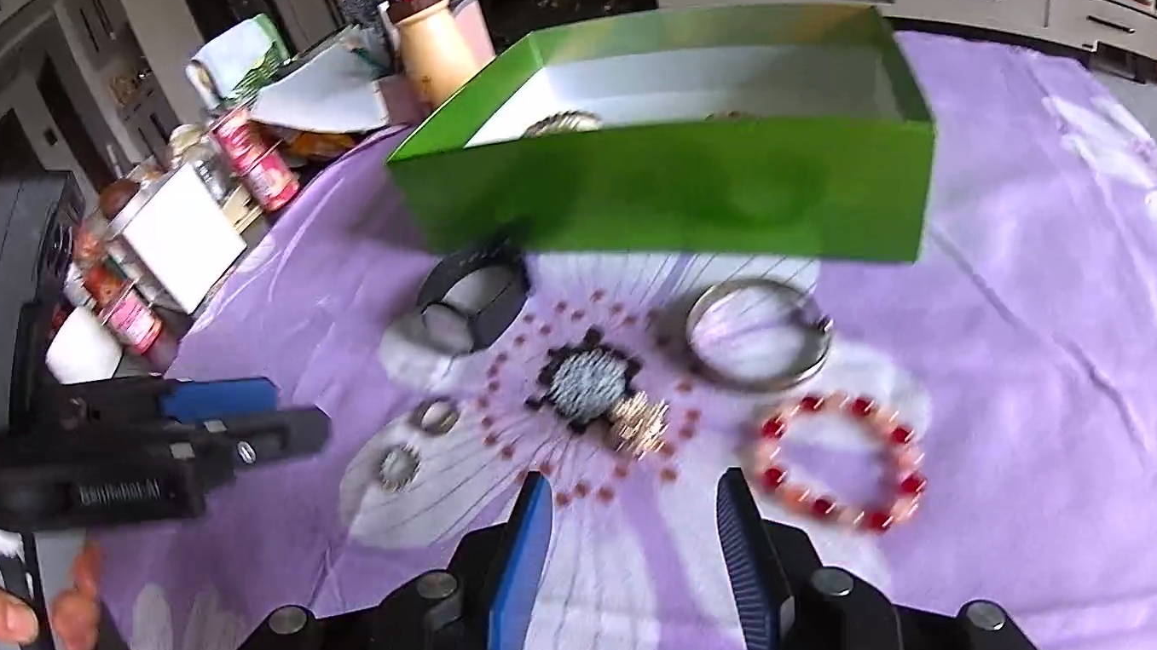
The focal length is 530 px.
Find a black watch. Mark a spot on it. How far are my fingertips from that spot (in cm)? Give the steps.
Where the fingertips would meet: at (642, 496), depth ≈ 12.9 cm
Black watch: at (463, 322), depth ≈ 22.8 cm
Forward = object depth - fingertip depth = 22.8 - 12.9 = 9.9 cm
Right of the fingertips ≈ -8.0 cm
Down from the fingertips ≈ -5.0 cm
Distance = sqrt(forward^2 + right^2 + down^2) = sqrt(9.9^2 + (-8.0)^2 + (-5.0)^2) = 13.7 cm
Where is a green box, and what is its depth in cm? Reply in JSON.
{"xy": [823, 168], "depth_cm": 19.9}
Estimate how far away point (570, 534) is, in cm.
18.0
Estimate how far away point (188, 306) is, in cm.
38.2
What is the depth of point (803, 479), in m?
0.17
